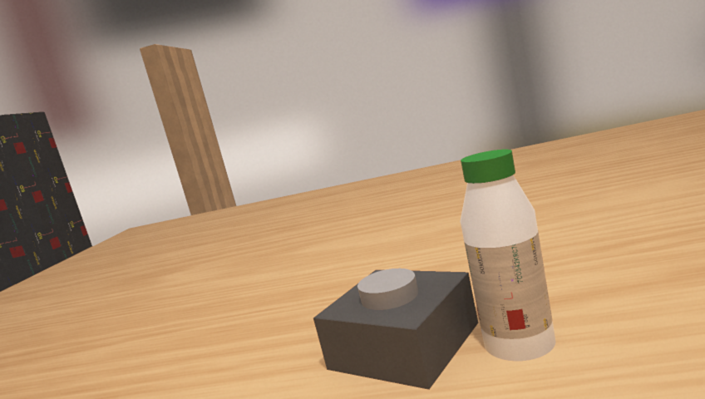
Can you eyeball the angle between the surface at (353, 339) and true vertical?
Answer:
0°.
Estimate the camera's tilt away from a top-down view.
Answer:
79°.
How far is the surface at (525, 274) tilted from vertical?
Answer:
0°.
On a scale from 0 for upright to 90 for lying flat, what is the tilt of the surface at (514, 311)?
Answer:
0°.
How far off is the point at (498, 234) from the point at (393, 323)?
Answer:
8.1 cm.
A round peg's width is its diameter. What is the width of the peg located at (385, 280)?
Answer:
4.0 cm.
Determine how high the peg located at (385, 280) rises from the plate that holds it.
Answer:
1.2 cm.
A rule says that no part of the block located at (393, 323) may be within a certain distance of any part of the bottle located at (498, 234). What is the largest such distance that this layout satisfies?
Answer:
1.2 cm.
